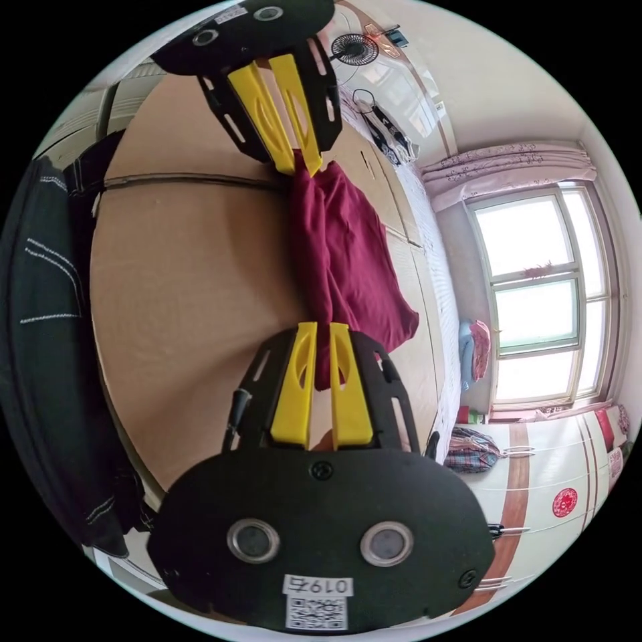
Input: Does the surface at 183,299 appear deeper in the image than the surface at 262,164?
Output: no
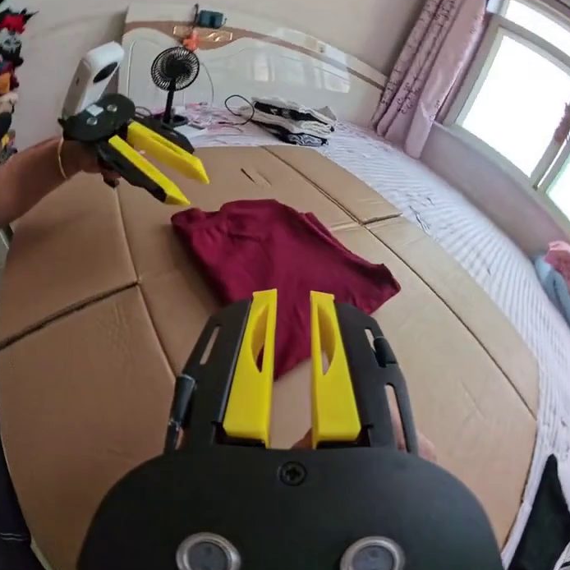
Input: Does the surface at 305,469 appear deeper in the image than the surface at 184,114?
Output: no
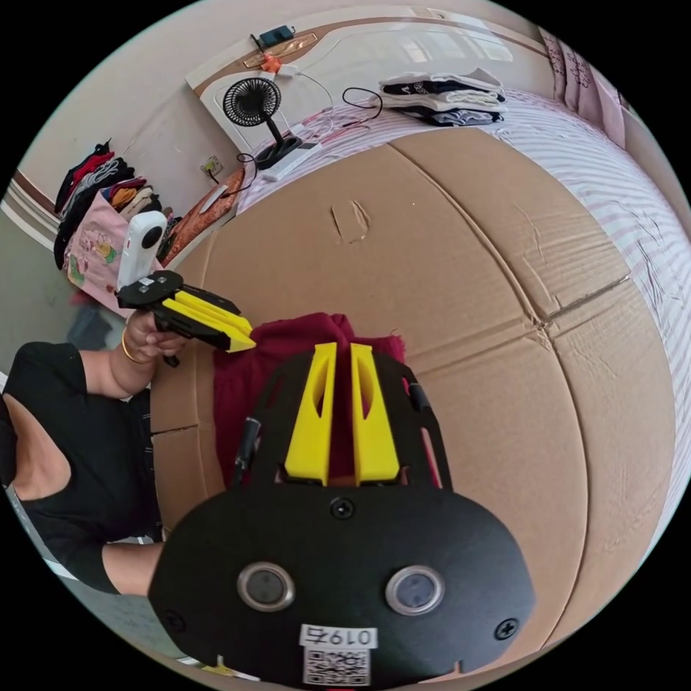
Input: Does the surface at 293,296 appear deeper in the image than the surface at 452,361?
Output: yes
